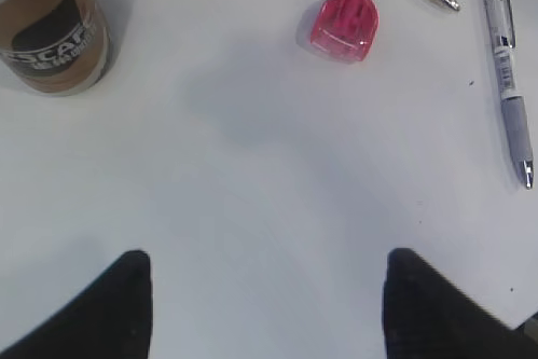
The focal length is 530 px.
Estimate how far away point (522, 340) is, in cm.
8.2
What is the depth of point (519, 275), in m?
0.311
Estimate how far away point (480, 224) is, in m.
0.315
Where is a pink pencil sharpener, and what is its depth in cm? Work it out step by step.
Pixel: (346, 25)
Opposite edges: (320, 13), (373, 37)
Span in the image = √((373 − 320)² + (37 − 13)²) = 58 px
True span ≈ 3.5 cm
Depth = focal length × true span ÷ span in the image = 530 × 3.5 ÷ 58 = 32.0 cm
